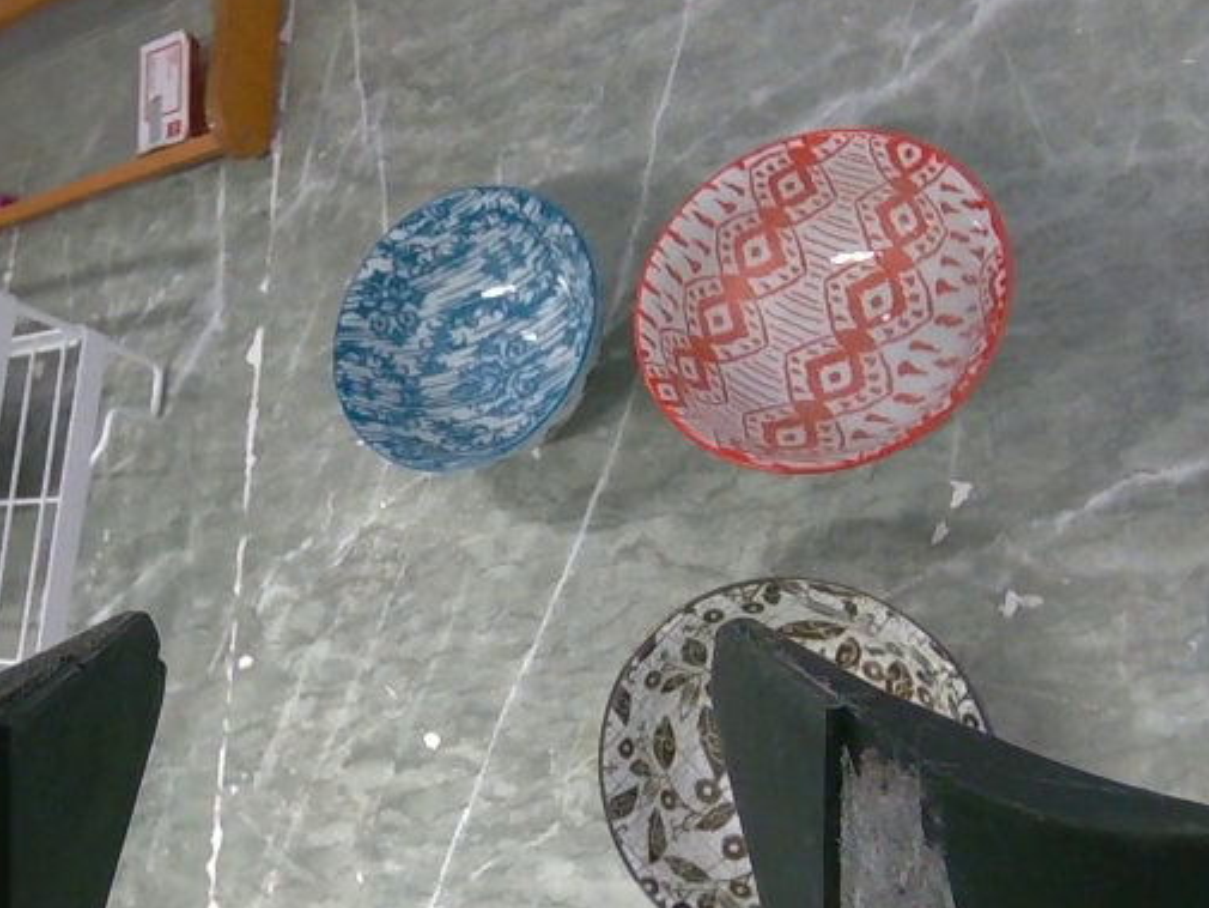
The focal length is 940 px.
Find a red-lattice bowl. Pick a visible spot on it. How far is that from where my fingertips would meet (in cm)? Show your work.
Where the fingertips would meet: pixel (450, 626), depth: about 14.9 cm
Red-lattice bowl: pixel (822, 310), depth: about 35.0 cm
Forward = object depth - fingertip depth = 35.0 - 14.9 = 20.1 cm
Right of the fingertips: about 13.4 cm
Down from the fingertips: about -9.5 cm
Straight-line distance = sqrt(forward^2 + right^2 + down^2) = sqrt(20.1^2 + 13.4^2 + (-9.5)^2) = 26.0 cm
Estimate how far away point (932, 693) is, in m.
0.284
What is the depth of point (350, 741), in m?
0.423
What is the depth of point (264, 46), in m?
0.522
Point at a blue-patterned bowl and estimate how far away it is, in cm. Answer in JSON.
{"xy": [470, 312], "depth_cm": 42.1}
